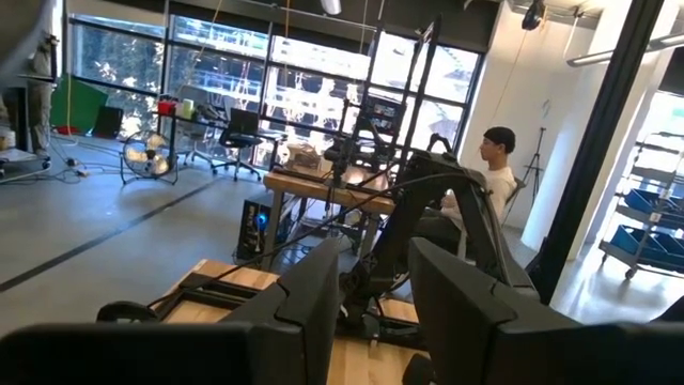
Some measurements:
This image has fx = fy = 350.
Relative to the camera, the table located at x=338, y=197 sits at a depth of 1.913 metres.
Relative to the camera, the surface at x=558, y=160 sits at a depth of 4.098 metres.
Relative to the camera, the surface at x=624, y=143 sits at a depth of 3.975 metres.
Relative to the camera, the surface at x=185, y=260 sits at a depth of 2.479 metres.
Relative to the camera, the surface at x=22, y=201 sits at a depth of 2.845 metres.
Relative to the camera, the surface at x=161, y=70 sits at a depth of 4.586 metres.
